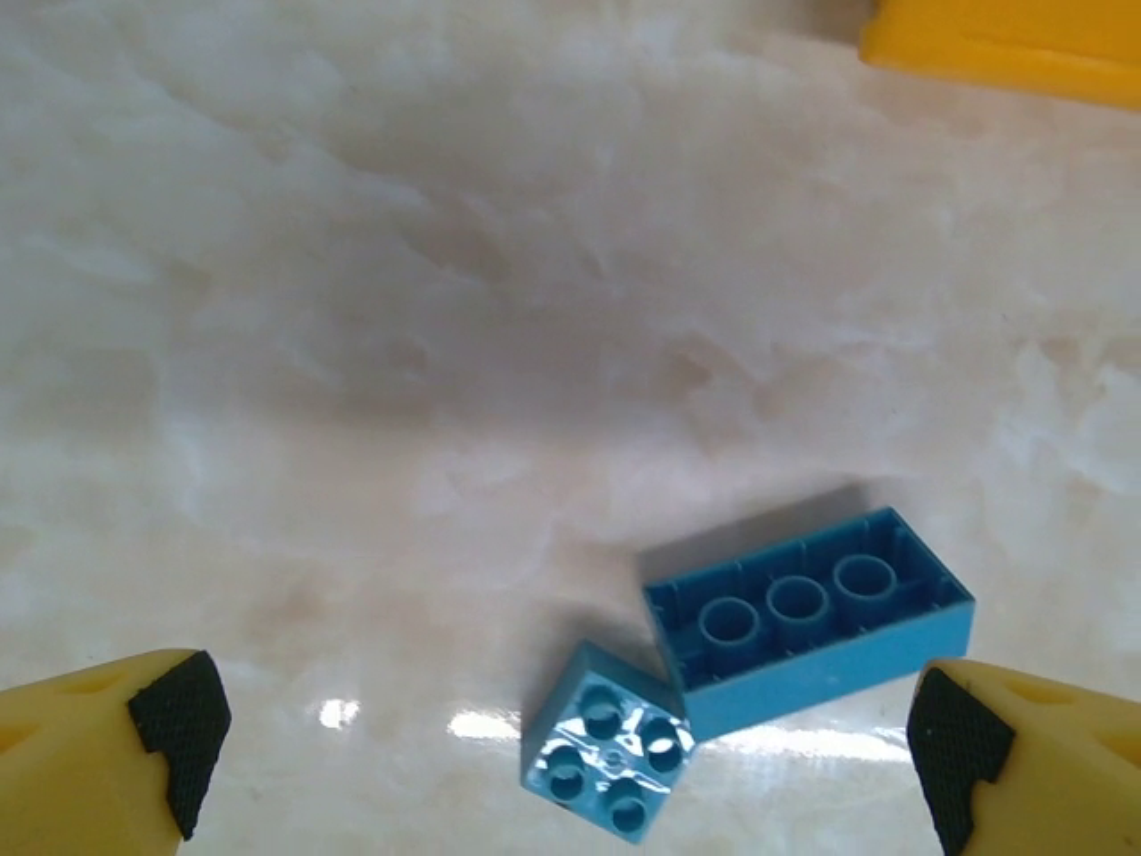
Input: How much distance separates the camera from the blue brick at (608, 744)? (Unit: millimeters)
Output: 157 millimeters
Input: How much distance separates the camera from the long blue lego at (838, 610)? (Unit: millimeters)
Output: 157 millimeters
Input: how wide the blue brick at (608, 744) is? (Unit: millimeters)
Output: 34 millimeters
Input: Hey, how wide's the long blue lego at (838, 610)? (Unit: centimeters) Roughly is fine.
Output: 4 centimeters
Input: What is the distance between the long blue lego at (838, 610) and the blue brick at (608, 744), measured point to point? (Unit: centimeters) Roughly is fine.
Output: 6 centimeters
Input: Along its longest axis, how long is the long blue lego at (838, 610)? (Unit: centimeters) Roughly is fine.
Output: 6 centimeters
